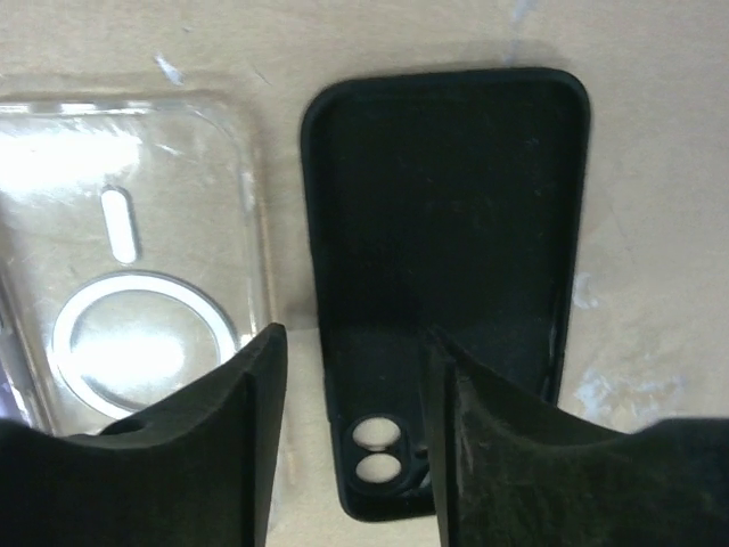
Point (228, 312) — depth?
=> Roughly 0.152 m.
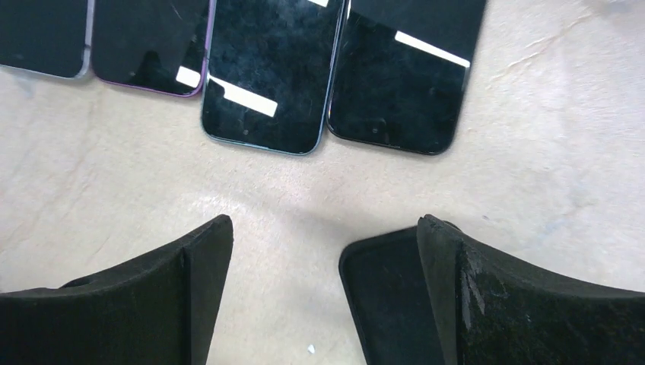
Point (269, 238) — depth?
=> Roughly 0.208 m.
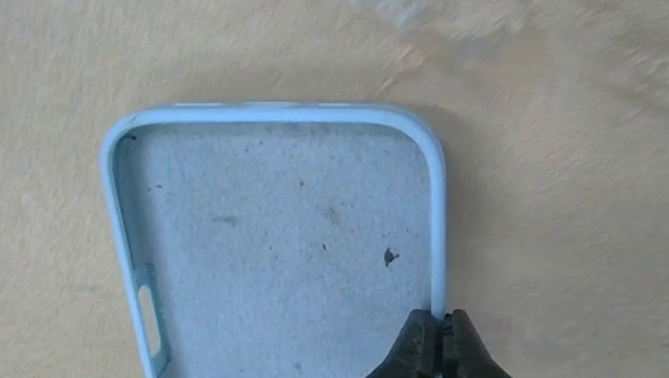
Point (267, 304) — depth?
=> Roughly 0.164 m.
